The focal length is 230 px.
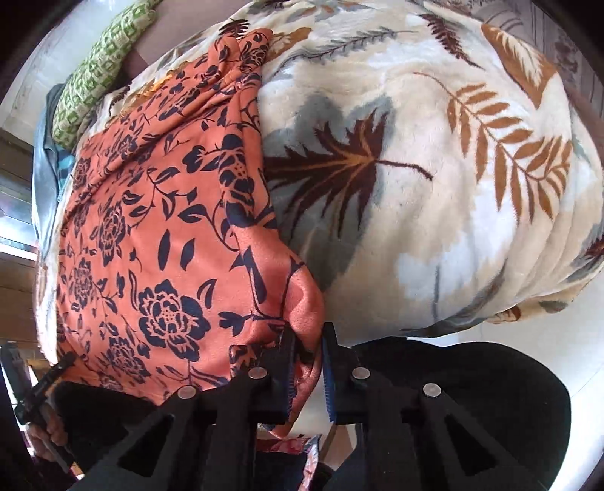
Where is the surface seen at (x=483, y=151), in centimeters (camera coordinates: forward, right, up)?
(11.4, 12.7, 8.2)

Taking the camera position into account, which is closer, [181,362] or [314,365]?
[314,365]

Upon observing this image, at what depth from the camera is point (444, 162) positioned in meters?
0.121

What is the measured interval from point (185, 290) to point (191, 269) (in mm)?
16

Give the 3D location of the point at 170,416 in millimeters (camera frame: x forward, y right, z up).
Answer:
(52, -43, -47)

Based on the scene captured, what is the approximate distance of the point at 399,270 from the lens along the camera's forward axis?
0.127 m

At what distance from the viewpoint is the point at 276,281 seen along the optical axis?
0.114 m

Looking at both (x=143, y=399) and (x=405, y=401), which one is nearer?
(x=405, y=401)

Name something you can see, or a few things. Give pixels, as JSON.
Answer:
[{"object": "green patterned pillow", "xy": [98, 64]}]

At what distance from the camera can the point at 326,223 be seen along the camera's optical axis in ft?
0.451

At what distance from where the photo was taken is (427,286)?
0.410ft

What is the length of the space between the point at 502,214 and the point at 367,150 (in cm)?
10.0

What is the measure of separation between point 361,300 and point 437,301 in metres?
0.049

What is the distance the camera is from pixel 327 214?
0.138 metres

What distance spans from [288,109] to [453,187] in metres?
0.122

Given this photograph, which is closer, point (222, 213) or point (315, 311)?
point (315, 311)

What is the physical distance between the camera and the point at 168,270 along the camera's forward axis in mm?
158

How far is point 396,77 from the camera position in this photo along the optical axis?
135 millimetres
